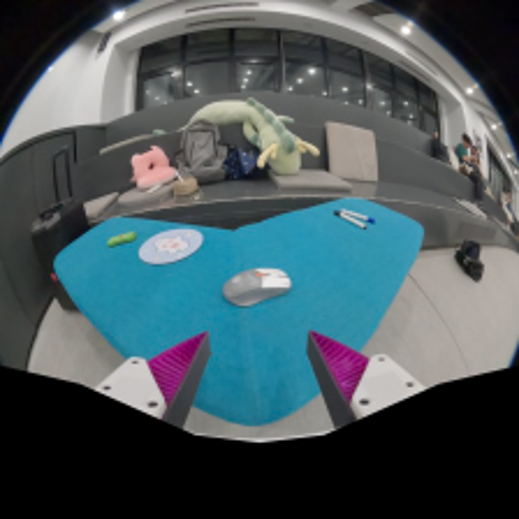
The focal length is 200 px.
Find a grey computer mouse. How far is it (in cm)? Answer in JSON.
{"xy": [256, 286], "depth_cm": 35.6}
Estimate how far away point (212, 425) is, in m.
0.46
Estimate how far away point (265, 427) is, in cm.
46.2
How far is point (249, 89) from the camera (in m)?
2.18
